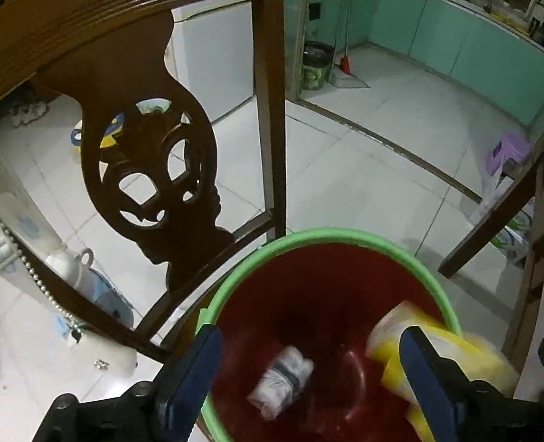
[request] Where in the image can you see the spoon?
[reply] not in view
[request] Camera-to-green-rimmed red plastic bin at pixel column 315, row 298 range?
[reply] 14.1 inches
